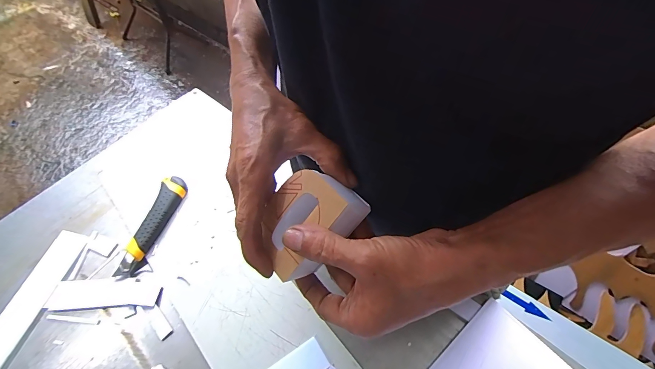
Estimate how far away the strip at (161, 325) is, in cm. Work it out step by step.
Edge pixels: (150, 309), (167, 336)
Actual span across the line of sight: about 4.2 cm
Apparent span = sqrt((167 - 150)^2 + (336 - 309)^2) = 32 px
Focal length: about 320 px
Depth = focal length * actual span / apparent span = 320 * 4.2 / 32 = 42.0 cm
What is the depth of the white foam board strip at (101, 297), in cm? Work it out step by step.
Edge pixels: (49, 296), (160, 291)
Actual span across the line of sight: about 15.5 cm
Apparent span = sqrt((160 - 49)^2 + (296 - 291)^2) = 111 px
Depth = focal length * actual span / apparent span = 320 * 15.5 / 111 = 44.7 cm
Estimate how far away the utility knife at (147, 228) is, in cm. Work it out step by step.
Edge pixels: (179, 177), (124, 278)
Actual span across the line of sight: about 17.3 cm
Apparent span = sqrt((179 - 124)^2 + (278 - 177)^2) = 115 px
Depth = focal length * actual span / apparent span = 320 * 17.3 / 115 = 48.1 cm
